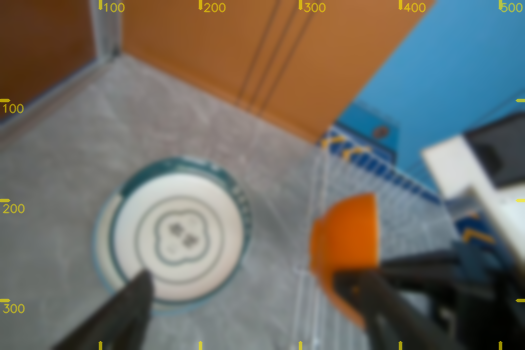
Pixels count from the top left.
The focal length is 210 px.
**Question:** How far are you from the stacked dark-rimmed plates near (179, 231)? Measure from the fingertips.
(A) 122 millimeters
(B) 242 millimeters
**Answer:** (B)

